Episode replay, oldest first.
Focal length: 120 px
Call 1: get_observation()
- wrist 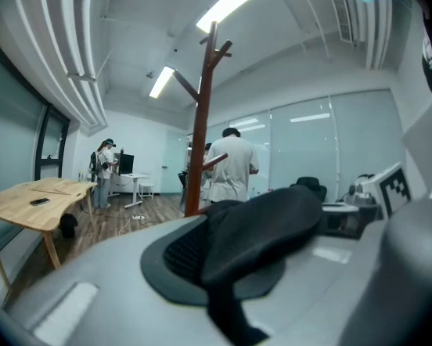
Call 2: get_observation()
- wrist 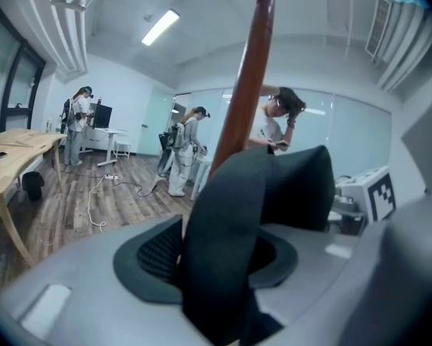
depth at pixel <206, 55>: 2.51 m
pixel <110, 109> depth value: 1.87 m
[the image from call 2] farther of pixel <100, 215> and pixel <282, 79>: pixel <282, 79>
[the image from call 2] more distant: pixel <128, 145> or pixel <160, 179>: pixel <128, 145>
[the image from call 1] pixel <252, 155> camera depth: 1.27 m
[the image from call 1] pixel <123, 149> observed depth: 3.05 m
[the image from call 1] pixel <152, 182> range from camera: 3.77 m
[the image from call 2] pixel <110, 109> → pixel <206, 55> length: 3.09 m
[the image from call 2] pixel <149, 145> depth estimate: 3.63 m
